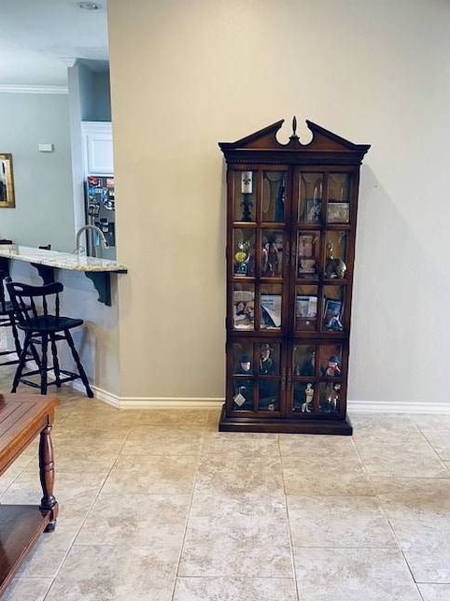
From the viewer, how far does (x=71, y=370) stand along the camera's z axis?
4.23 metres

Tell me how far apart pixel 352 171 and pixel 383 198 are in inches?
17.1

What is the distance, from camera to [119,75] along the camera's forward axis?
11.2ft

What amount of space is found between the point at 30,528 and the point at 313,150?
2372 mm

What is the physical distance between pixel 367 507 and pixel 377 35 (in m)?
2.74

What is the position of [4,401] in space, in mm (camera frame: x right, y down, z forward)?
(-896, 411, 2199)

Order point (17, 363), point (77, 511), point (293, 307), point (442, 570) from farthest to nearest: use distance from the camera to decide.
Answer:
point (17, 363)
point (293, 307)
point (77, 511)
point (442, 570)

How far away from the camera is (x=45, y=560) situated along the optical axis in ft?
6.81

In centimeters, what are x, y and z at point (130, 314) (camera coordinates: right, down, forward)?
(-64, 10, 366)

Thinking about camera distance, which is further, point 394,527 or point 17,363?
point 17,363

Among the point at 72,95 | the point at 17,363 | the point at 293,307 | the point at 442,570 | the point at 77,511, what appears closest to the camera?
the point at 442,570

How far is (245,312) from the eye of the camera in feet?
10.9

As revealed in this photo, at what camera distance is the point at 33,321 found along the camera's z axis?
3.87 meters

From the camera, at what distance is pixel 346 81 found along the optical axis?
11.1ft

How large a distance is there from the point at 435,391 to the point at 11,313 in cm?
314

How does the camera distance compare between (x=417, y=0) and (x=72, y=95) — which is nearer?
(x=417, y=0)

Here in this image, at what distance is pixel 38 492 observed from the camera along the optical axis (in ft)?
8.52

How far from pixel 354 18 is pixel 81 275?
8.02ft

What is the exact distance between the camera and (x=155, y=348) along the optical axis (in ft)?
12.1

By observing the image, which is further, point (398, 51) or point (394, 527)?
point (398, 51)

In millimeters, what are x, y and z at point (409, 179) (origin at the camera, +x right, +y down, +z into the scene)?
(1174, -764, 3430)

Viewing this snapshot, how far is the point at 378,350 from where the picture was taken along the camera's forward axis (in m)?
3.60

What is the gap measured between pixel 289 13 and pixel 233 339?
78.3 inches
